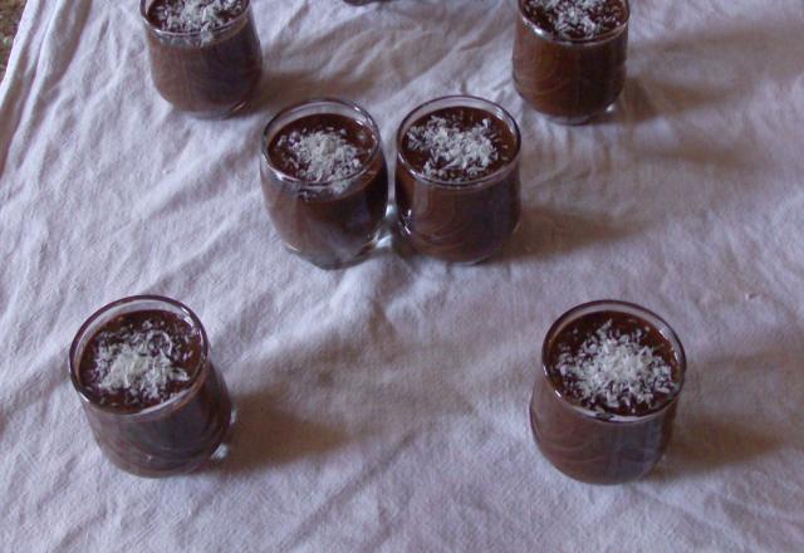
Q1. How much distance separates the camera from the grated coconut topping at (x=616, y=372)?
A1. 62.4 centimetres

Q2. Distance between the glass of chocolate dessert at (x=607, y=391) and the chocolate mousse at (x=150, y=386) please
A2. 18.2 centimetres

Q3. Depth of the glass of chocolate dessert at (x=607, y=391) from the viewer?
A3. 62.1 centimetres

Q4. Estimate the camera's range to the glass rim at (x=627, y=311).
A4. 65.1 centimetres

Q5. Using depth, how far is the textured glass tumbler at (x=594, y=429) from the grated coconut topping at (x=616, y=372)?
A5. 2.5 centimetres

